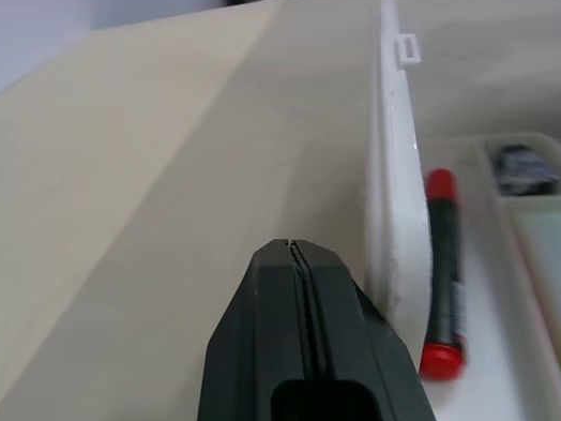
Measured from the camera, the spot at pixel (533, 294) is 0.167 meters away.
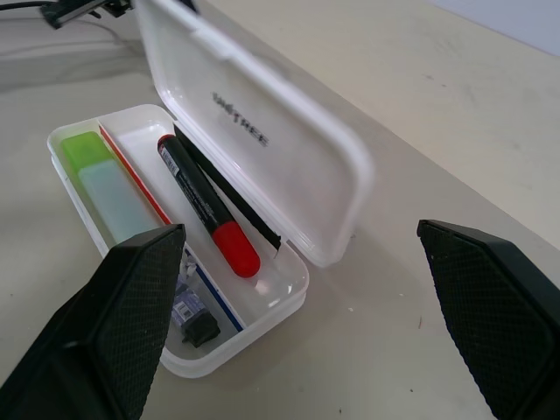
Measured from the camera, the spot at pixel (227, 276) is 0.197 meters away.
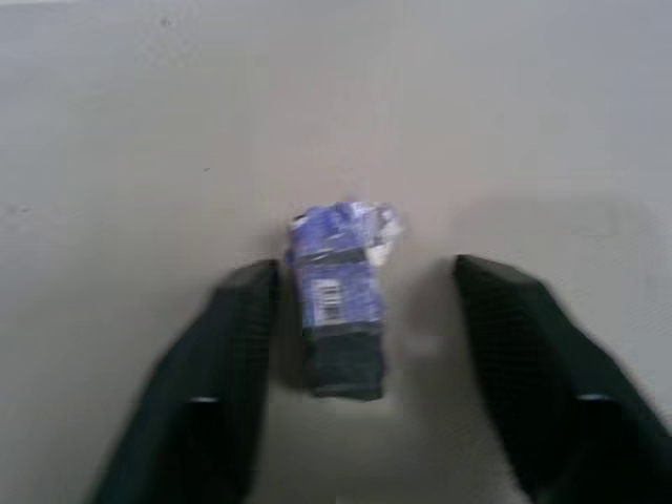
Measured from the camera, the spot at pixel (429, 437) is 0.088 meters away.
